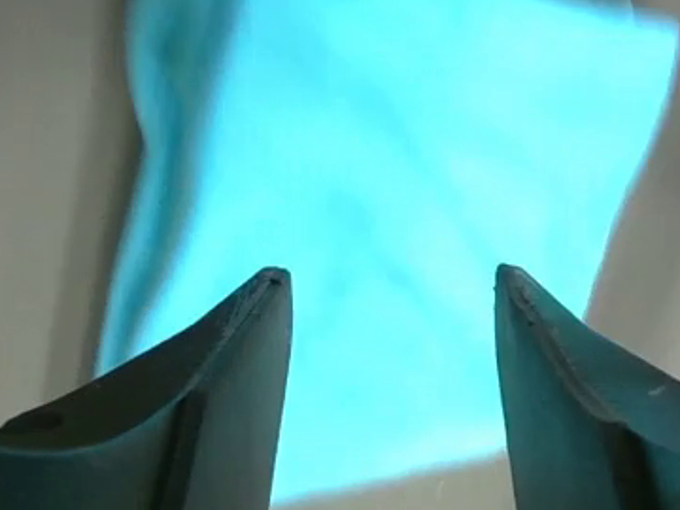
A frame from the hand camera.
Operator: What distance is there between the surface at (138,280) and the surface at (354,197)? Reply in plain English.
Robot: Best guess: 6.8 centimeters.
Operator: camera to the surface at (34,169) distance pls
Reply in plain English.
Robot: 19.3 centimeters.
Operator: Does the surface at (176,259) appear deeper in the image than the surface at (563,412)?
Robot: Yes
